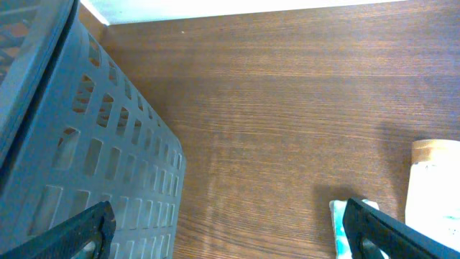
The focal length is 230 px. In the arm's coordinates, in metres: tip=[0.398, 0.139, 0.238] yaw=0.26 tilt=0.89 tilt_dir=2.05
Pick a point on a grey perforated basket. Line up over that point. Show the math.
Grey perforated basket: pixel (96, 153)
Where the gripper would land: (276, 224)
Offset right in the picture ≈ -0.105 m
Offset up in the picture ≈ 0.041 m
Picture right, in the arm's axes = (cos(yaw), sin(yaw)) = (cos(0.26), sin(0.26)) = (0.966, 0.257)
Picture up, in the arm's axes = (-sin(yaw), cos(yaw)) = (-0.257, 0.966)
Move = offset right × picture right + offset up × picture up = -0.105 × (0.966, 0.257) + 0.041 × (-0.257, 0.966) = (-0.112, 0.013) m
Target = tip + move = (0.398, 0.139) + (-0.112, 0.013) = (0.286, 0.152) m
Length of the move = √((-0.112)² + 0.013²) = 0.113 m
Lined up before the move (within 0.02 m)? 0.113 ≥ 0.02, so no
